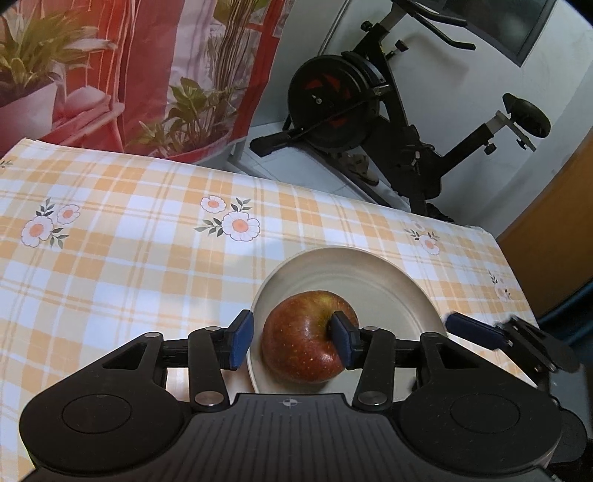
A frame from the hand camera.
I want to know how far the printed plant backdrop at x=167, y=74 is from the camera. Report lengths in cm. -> 45.0
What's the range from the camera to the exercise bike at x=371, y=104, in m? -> 0.986
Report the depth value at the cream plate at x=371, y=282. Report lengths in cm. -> 26.4
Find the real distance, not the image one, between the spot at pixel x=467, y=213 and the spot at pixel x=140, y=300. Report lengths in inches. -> 56.0
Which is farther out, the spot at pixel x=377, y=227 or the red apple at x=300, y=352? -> spot at pixel x=377, y=227
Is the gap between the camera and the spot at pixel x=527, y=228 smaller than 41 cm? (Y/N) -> N.
